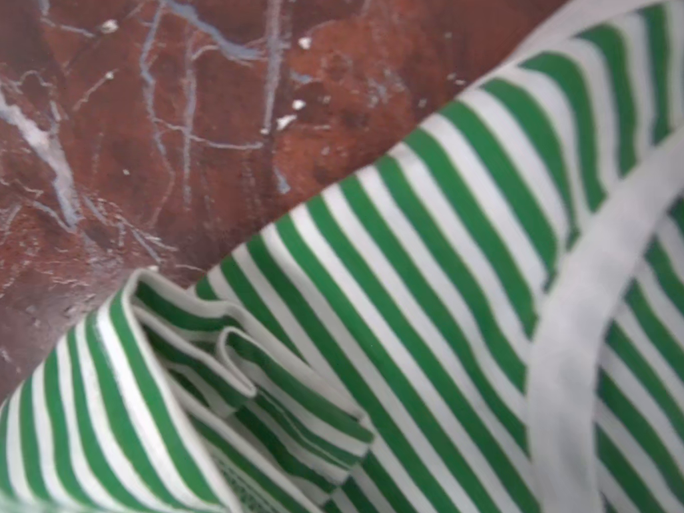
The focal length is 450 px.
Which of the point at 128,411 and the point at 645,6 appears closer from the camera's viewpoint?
the point at 128,411

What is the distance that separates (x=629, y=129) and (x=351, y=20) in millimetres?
71

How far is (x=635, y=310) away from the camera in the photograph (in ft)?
0.415

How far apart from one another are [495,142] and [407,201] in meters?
0.023

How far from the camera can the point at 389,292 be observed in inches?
4.79

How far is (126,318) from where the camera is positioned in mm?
95

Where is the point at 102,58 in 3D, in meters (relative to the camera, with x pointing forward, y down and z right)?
(0.125, -0.056, -0.072)

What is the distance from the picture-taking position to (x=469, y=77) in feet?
0.430

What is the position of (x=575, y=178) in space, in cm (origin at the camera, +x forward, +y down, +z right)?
(12.0, -1.7, 5.2)

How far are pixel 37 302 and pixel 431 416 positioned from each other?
12.3 cm

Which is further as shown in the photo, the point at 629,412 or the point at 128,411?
the point at 629,412

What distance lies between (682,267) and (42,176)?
17.4 centimetres

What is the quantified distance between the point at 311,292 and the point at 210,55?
0.230 feet

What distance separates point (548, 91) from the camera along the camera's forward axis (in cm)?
11.6

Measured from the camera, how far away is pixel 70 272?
0.128 metres

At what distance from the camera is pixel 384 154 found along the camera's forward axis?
0.131m

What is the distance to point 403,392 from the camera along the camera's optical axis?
12.4 cm

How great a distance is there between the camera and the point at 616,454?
0.128 metres

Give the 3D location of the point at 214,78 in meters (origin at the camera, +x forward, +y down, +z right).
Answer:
(0.127, -0.048, -0.037)

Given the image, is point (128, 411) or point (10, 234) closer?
point (128, 411)
